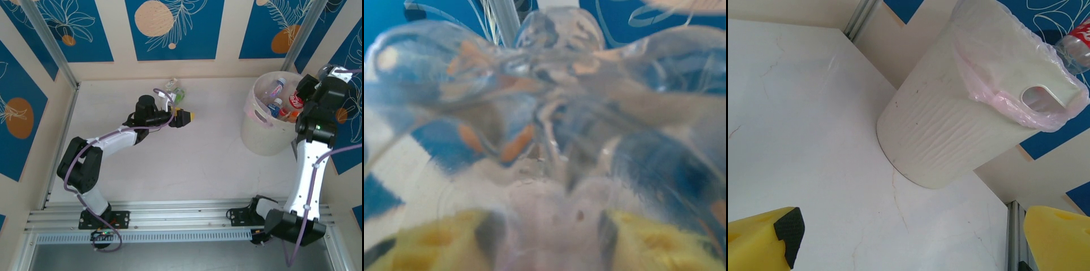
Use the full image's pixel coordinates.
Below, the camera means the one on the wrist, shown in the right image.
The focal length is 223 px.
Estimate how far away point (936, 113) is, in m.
0.348
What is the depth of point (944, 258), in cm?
36.2
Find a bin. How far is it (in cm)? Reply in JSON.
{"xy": [954, 124], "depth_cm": 33.9}
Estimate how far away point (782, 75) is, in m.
0.390
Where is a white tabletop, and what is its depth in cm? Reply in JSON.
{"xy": [812, 141], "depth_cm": 34.6}
